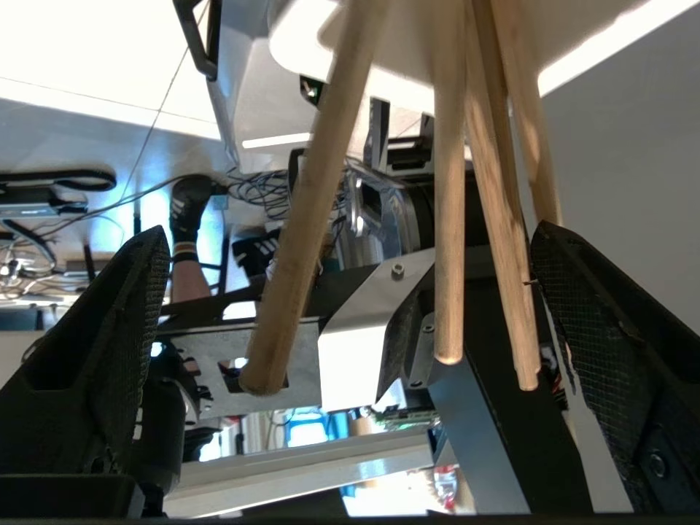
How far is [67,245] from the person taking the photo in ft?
4.92

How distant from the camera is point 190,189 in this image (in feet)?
4.05

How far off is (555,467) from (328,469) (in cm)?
99.9

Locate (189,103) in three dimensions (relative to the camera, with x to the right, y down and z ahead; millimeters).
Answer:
(-339, -332, 968)

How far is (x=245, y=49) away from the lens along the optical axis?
1.735 feet

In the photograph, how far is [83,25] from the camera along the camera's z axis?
0.76 m

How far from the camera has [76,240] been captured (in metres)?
1.47

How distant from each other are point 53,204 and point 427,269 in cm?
120.4

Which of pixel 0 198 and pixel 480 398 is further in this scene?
pixel 0 198

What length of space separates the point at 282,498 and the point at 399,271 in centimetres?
94.5

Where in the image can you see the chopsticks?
[450,218]

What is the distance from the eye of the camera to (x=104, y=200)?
4.172 feet

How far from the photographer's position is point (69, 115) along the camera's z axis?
3.107 ft

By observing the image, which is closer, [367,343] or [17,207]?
[367,343]

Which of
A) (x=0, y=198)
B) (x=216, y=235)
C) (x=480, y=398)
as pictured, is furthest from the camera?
(x=216, y=235)

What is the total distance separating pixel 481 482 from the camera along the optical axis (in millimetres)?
330

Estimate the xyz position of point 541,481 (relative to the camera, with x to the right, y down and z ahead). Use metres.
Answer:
(0.108, 0.126, 0.276)

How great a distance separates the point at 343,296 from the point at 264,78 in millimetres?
356
